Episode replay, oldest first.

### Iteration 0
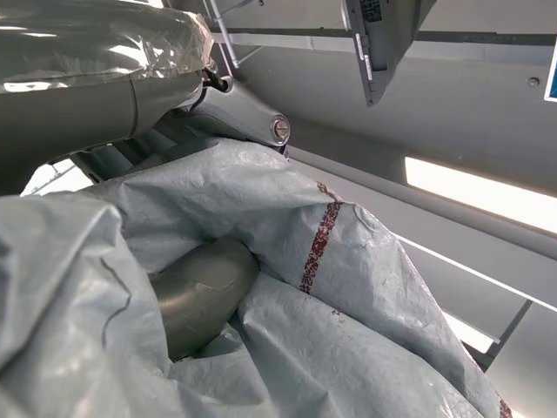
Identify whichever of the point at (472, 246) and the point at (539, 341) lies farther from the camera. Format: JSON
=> {"answer": "point at (472, 246)"}

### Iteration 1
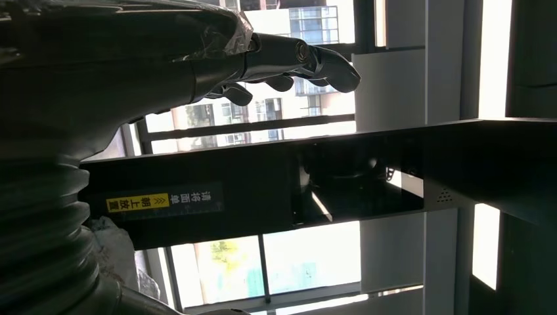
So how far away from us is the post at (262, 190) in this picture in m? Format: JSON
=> {"answer_m": 0.48}
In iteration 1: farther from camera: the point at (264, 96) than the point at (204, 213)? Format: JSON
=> {"answer": true}
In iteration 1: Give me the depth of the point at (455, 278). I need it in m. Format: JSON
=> {"answer_m": 2.73}
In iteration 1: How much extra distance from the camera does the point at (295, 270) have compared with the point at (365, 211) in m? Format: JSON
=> {"answer_m": 2.37}
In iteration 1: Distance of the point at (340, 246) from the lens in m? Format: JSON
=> {"answer_m": 2.86}
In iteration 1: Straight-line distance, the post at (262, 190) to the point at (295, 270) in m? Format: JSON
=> {"answer_m": 2.63}
